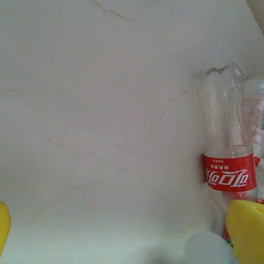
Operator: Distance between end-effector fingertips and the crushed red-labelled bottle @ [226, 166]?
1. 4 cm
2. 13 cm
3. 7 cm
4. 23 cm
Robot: 4
